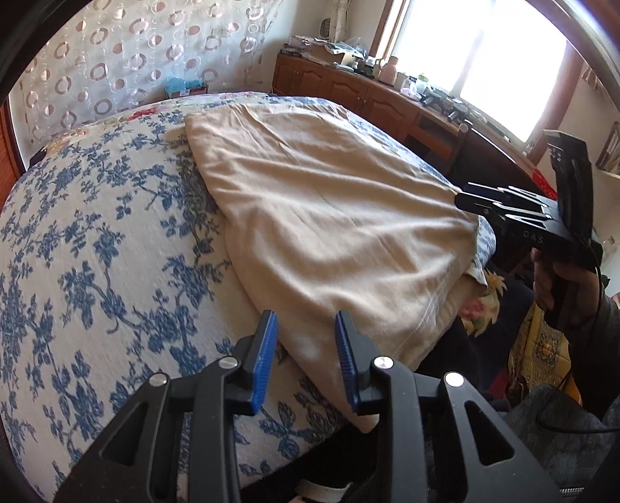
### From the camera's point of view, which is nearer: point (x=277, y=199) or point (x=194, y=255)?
Point (x=194, y=255)

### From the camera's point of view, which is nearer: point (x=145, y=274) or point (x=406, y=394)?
Point (x=406, y=394)

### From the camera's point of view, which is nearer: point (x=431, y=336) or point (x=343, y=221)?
Point (x=431, y=336)

